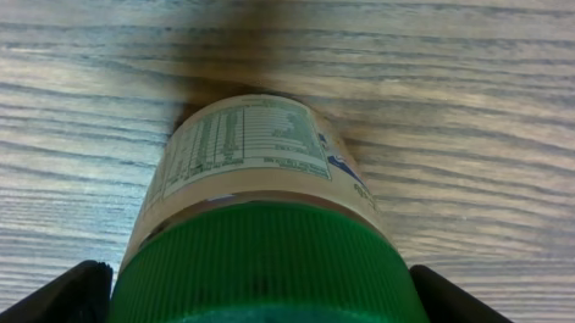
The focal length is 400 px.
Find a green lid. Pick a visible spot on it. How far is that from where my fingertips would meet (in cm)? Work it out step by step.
Where the fingertips would meet: at (257, 283), depth: about 9.5 cm
Green lid: at (267, 280), depth: about 6.6 cm
Ahead = object depth - fingertip depth = 6.6 - 9.5 = -2.9 cm
Right of the fingertips: about 0.2 cm
Down from the fingertips: about -1.1 cm
Distance = sqrt(ahead^2 + right^2 + down^2) = sqrt((-2.9)^2 + 0.2^2 + (-1.1)^2) = 3.1 cm
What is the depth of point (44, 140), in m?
0.134
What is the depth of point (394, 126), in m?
0.136
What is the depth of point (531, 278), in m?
0.171
